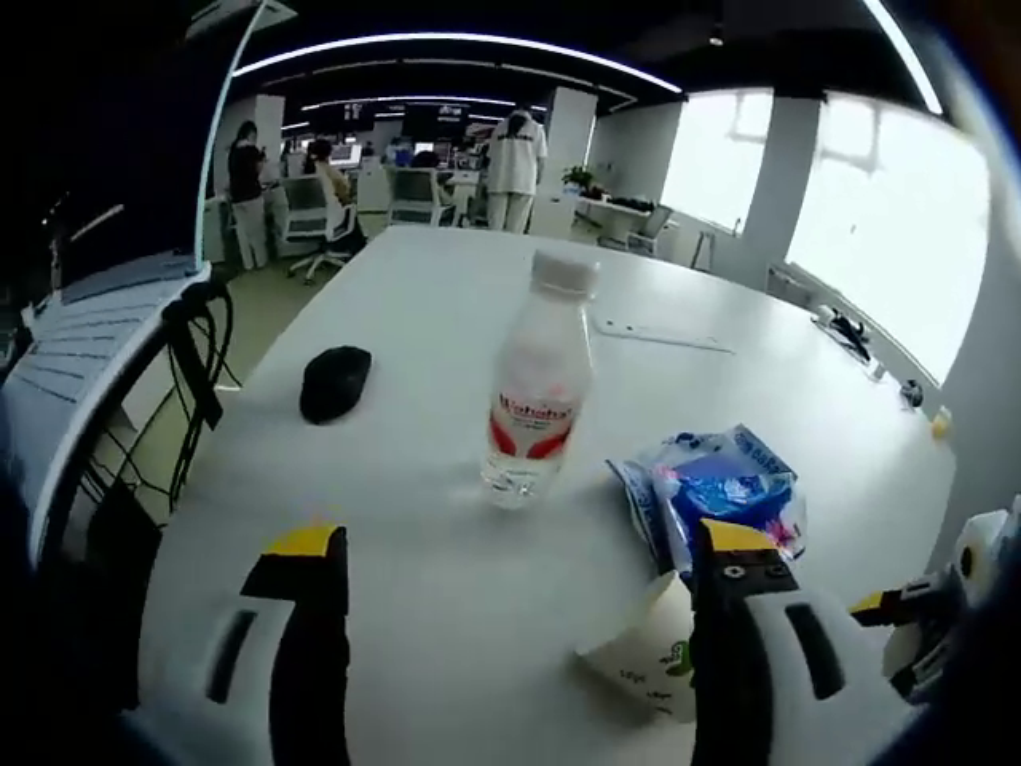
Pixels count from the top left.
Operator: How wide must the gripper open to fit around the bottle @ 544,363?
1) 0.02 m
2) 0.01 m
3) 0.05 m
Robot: 3) 0.05 m
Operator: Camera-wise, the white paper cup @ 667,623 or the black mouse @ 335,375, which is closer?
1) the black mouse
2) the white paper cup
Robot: 2) the white paper cup
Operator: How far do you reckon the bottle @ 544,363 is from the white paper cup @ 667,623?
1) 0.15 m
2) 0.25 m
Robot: 1) 0.15 m
